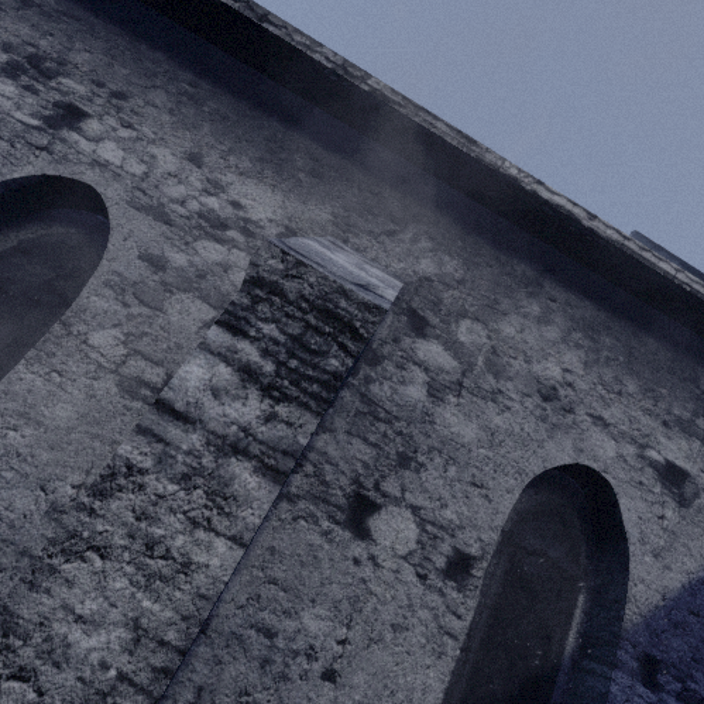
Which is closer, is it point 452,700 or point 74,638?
point 74,638

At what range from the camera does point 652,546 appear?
10.4 feet

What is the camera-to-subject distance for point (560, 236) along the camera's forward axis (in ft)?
12.9

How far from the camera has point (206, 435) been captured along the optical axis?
1.84 m

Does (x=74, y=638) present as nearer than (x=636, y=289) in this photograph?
Yes

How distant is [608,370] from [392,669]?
2.81m

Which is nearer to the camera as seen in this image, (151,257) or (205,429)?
(205,429)

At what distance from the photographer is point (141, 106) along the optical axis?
3.79m

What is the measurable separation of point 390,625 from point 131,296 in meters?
2.72

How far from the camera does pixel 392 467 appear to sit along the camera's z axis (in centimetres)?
303

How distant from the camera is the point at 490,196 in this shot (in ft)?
13.1

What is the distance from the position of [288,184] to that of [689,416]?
12.6 feet

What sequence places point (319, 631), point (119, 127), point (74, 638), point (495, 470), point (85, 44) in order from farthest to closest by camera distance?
point (85, 44) → point (119, 127) → point (495, 470) → point (319, 631) → point (74, 638)

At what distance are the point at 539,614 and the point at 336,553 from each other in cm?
166

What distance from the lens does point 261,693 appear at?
94.3 inches

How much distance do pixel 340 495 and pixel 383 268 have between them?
170 centimetres

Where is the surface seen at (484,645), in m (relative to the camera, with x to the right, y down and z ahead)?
(0.92, 2.04, 3.02)

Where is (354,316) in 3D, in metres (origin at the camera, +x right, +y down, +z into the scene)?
(0.02, -0.16, 2.15)

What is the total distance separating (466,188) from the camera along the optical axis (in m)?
4.06

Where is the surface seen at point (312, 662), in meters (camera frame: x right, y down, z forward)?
(-0.22, 1.77, 2.50)

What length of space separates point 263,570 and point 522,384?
2.31 m

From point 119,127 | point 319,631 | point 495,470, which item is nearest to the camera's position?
point 319,631

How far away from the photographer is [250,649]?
2.47 m
